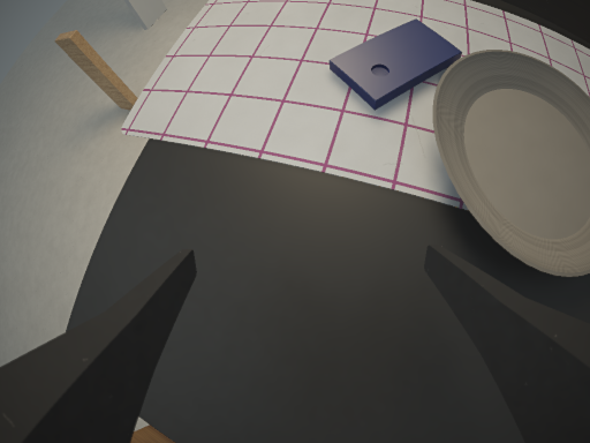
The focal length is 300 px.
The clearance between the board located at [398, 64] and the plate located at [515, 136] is 0.016m.
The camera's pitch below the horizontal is 70°.
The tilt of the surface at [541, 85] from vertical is 55°.
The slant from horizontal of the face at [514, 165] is 0°.
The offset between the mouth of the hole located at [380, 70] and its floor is 0.004m.
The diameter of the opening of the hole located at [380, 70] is 0.014m.
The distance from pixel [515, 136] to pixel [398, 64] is 0.104m.
